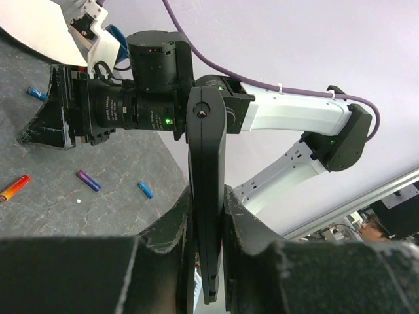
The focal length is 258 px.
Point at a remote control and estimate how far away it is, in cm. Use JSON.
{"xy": [205, 150], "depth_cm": 8.1}
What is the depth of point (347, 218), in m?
1.02
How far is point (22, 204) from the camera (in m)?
0.29
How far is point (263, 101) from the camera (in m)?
0.35
